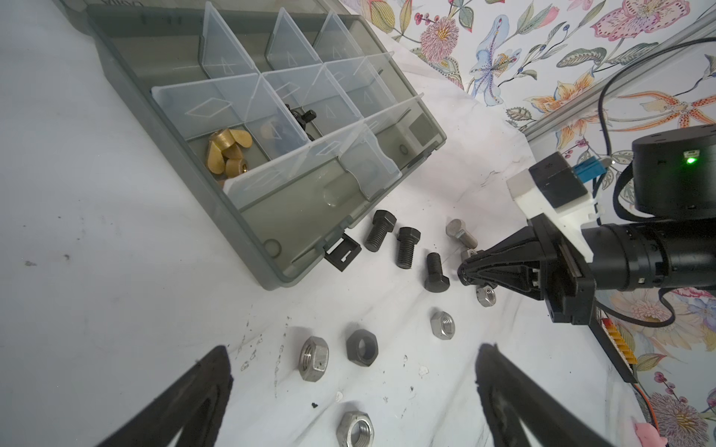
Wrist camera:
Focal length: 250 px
Prompt: Is the gripper's left side, from the camera's view, the side facing the threaded silver nut at pixel (441,322)?
a. no
b. yes
Response: a.

Prompt: Is `depth(the black nut at pixel (361,351)) - depth(the silver bolt at pixel (456,230))` positive or negative?
a. negative
b. positive
Response: a.

Prompt: Were the photo printed and hung upside down on a wall, which of the threaded silver nut at pixel (441,322) or the silver bolt at pixel (456,230) would be seen nearer the ceiling?
a. the threaded silver nut
b. the silver bolt
Response: a.

Prompt: In pixel coordinates where y counts downward from the top row, which of the threaded silver nut at pixel (441,322) or the silver bolt at pixel (456,230) has the larger y value?
a. the threaded silver nut
b. the silver bolt
Response: a.

